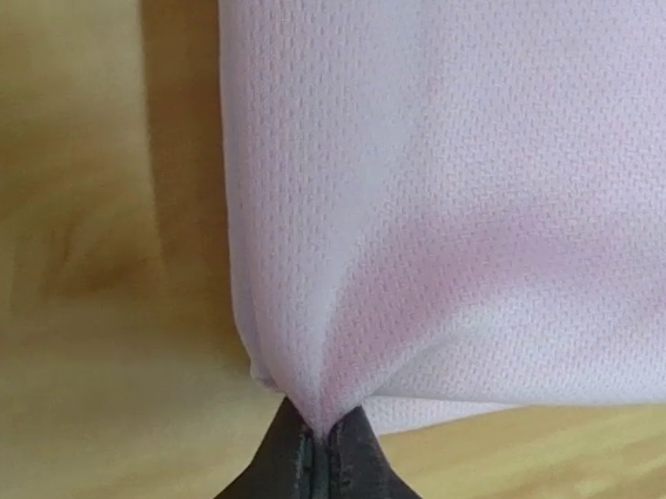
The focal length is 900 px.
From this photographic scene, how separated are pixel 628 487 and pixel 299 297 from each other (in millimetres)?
129

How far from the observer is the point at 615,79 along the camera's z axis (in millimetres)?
150

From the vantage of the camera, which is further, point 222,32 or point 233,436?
point 233,436

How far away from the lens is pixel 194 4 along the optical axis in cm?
11.7

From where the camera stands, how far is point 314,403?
14.0 centimetres

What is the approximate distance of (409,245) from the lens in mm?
146

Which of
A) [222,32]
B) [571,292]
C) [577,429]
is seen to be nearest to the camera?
[222,32]

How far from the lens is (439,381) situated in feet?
0.515

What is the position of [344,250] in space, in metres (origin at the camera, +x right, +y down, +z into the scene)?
(0.002, 0.000, 0.140)

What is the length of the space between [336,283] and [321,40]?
0.038 m

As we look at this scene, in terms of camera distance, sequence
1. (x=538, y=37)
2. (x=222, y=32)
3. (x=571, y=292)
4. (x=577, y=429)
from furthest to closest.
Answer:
(x=577, y=429) > (x=571, y=292) > (x=538, y=37) > (x=222, y=32)

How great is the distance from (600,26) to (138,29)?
7.3 cm

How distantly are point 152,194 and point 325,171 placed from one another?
0.025 m

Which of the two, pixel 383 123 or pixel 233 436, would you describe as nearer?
pixel 383 123

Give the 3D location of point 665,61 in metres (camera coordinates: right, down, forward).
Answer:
(0.056, -0.031, 0.152)

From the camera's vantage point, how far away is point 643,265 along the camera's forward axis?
0.170 m

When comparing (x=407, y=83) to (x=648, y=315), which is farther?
(x=648, y=315)

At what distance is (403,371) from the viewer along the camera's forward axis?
152 mm

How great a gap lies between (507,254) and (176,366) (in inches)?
2.34

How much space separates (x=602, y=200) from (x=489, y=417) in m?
0.053

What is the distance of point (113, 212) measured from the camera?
127 millimetres

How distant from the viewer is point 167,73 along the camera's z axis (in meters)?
0.120

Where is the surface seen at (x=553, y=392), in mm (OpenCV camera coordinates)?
(42, 27, 170)
